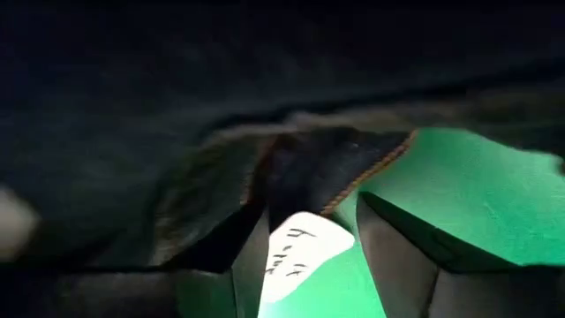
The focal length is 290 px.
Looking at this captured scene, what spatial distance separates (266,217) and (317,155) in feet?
0.11

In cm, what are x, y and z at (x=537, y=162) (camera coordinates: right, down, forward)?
(9.1, 0.1, 10.1)

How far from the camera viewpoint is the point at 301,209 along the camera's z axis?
4.48 inches

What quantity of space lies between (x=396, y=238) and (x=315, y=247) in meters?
0.06

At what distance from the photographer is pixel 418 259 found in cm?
6.3

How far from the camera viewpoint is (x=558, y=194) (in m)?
0.10

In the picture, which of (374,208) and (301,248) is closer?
(374,208)

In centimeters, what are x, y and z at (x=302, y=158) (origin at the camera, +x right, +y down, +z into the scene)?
(0.8, 0.0, 10.9)

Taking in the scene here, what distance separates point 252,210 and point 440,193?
0.08 metres

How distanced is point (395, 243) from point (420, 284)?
0.039ft

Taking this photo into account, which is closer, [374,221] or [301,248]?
[374,221]

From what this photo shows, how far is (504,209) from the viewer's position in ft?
0.36

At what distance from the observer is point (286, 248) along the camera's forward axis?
12.2 centimetres

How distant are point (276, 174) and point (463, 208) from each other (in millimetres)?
76

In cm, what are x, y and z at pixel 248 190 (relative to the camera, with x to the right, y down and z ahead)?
(-1.4, 1.3, 11.8)

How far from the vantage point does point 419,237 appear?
67mm

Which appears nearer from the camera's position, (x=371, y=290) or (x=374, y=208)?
(x=374, y=208)

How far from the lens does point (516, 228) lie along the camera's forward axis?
112mm

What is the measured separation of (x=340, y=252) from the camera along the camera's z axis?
127mm

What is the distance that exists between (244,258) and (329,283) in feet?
0.29

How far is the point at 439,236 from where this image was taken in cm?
6.7
